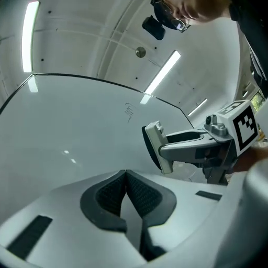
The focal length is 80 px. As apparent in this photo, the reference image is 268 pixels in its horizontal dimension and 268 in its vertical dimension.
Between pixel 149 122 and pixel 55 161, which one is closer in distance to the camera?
pixel 55 161

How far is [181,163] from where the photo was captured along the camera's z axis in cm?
31.4

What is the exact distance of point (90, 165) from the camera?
148 millimetres

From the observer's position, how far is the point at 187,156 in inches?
4.58

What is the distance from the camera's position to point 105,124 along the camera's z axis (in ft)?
0.73

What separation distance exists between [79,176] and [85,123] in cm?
13.7

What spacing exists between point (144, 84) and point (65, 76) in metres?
2.66

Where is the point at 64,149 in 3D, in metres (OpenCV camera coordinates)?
(-0.150, 0.036, 0.131)

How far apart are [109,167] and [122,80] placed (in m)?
2.50

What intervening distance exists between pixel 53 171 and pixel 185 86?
442.2cm

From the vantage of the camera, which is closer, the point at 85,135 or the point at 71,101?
the point at 85,135

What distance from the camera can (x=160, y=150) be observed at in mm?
146

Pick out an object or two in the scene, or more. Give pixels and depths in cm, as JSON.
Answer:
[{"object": "eraser", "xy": [153, 147], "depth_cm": 15.5}]

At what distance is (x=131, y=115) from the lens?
0.31 metres

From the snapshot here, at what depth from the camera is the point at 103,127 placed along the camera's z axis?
0.704 ft

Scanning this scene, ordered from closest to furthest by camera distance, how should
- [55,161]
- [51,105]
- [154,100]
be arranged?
[55,161] → [51,105] → [154,100]

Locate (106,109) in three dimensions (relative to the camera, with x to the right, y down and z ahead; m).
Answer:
(-0.096, -0.085, 0.255)

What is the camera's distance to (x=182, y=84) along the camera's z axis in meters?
2.86
